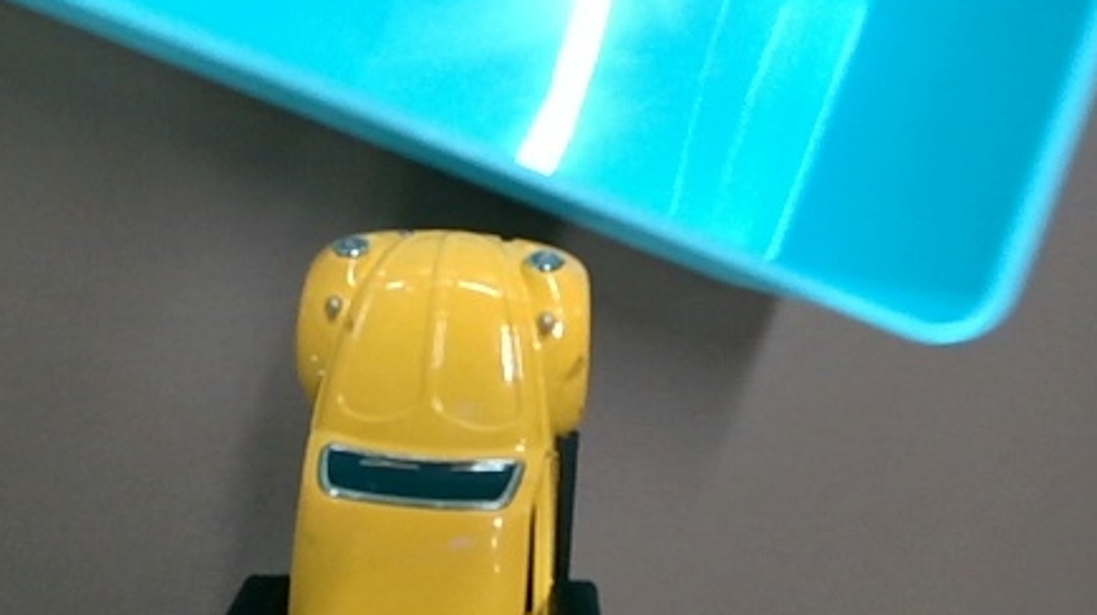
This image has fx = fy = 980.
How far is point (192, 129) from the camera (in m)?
0.272
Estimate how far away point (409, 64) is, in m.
0.275
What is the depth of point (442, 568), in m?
0.140
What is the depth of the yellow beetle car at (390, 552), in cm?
14.3
